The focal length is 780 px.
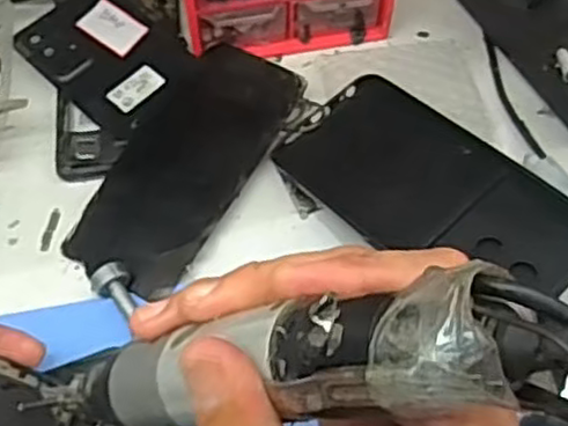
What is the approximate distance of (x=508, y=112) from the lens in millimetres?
461

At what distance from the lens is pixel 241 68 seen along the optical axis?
18.17 inches

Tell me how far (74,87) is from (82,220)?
84 mm

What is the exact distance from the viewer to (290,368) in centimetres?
20.2

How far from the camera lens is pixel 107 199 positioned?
43.1 cm

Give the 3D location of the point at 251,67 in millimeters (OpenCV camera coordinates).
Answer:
(-19, -87, 462)

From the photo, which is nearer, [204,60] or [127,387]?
[127,387]

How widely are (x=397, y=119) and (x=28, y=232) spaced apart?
8.19 inches

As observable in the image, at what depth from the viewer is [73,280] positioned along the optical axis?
41.6cm

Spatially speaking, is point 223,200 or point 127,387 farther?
point 223,200

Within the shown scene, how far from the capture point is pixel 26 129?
452 mm

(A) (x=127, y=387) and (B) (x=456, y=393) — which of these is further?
(A) (x=127, y=387)

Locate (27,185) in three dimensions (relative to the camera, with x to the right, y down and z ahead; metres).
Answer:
(-0.140, -0.016, 0.439)

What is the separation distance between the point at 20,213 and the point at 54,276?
0.043m

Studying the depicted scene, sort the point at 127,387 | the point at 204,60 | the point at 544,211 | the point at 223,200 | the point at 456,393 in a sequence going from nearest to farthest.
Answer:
the point at 456,393, the point at 127,387, the point at 544,211, the point at 223,200, the point at 204,60

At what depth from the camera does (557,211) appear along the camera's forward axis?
368 mm

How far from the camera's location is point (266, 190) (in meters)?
0.440

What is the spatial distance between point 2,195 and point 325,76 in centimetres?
19.5

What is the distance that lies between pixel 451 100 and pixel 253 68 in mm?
118

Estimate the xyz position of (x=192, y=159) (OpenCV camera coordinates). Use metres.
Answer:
(-0.050, -0.030, 0.435)

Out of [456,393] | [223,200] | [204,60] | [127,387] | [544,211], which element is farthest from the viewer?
[204,60]

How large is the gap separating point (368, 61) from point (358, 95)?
3.3cm

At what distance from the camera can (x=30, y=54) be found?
1.522 feet
